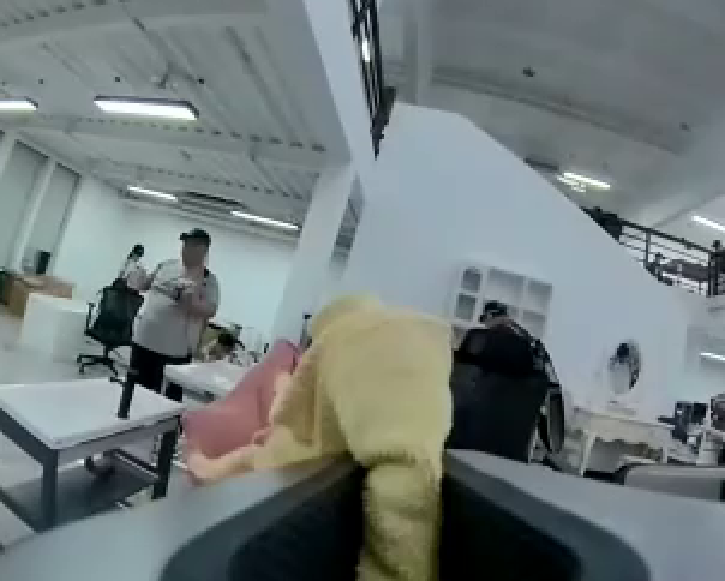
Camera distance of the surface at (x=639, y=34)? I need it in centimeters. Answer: It's roughly 370.5 cm from the lens.
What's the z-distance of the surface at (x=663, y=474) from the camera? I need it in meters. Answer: Close to 0.166 m.
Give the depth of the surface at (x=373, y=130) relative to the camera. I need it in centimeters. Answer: It's roughly 410.2 cm from the lens.
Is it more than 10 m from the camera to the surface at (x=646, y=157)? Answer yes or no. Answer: no
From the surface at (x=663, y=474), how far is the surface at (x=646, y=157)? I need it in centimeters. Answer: My estimate is 851.2 cm.
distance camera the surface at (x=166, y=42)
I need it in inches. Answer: I'd say 88.0 in.
